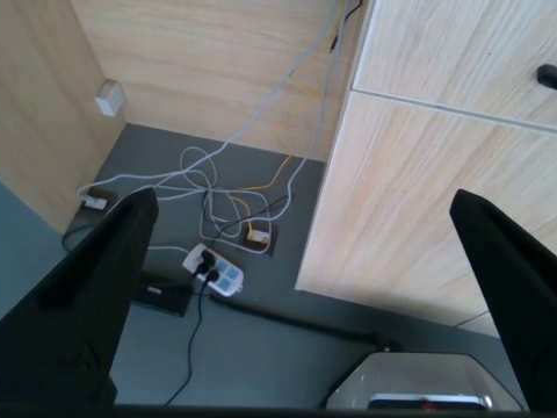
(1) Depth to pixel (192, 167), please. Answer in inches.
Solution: 44.8 inches
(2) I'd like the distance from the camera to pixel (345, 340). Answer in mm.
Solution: 962 millimetres
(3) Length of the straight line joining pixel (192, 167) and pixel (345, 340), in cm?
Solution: 64.1 centimetres
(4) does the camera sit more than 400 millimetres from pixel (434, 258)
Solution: yes
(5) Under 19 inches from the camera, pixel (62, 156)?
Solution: no
